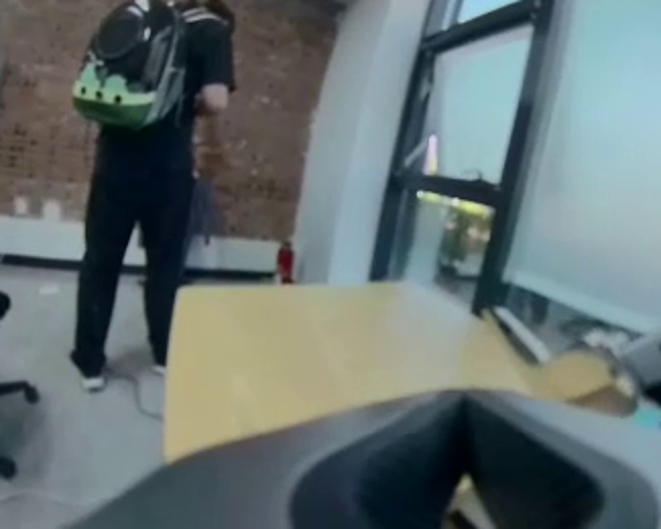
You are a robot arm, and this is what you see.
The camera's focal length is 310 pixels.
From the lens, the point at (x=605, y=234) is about 0.682 m away.
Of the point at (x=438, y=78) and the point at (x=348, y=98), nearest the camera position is the point at (x=438, y=78).
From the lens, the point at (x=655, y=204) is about 0.517 m away.
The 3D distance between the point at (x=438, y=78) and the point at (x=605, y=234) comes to 1.405 m.
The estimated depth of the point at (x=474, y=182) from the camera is 1.155 m.
